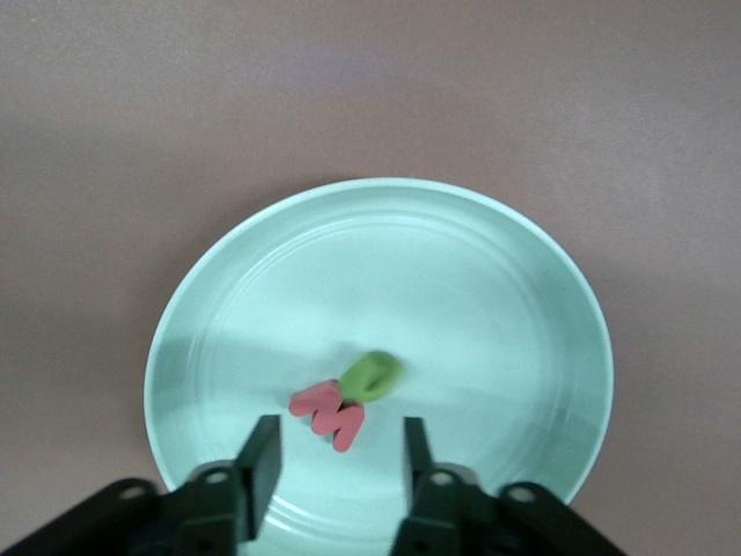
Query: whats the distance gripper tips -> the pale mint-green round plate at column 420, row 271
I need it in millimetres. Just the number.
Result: 78
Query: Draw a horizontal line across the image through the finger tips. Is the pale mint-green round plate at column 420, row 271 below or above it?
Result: above
